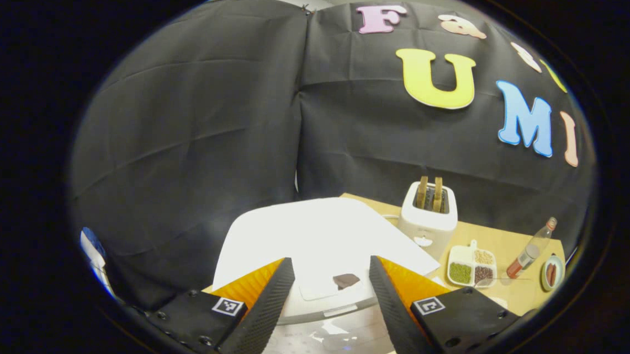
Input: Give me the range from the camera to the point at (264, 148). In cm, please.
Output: The camera is 83.0 centimeters from the point at (264, 148).
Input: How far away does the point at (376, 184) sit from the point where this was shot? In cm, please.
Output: The point at (376, 184) sits about 76.8 centimeters away.
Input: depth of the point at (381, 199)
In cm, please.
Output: Its depth is about 77.2 centimeters.
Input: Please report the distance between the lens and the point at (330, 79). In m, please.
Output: Roughly 0.737 meters from the viewpoint.
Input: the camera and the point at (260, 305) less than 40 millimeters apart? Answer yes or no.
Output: no
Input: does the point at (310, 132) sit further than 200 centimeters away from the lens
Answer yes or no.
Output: no
